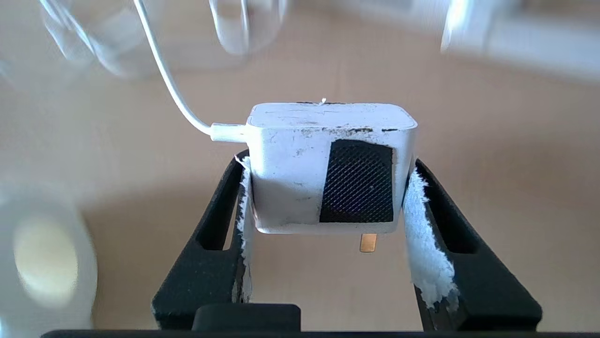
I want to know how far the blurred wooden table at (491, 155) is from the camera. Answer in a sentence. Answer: It's 22.8 centimeters away.
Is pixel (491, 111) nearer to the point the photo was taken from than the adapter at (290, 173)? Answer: no
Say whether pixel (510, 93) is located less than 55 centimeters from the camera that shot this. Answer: yes
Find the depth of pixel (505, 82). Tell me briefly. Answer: About 24.1 centimeters.
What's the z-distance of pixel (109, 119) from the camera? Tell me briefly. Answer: Close to 22.8 centimeters.
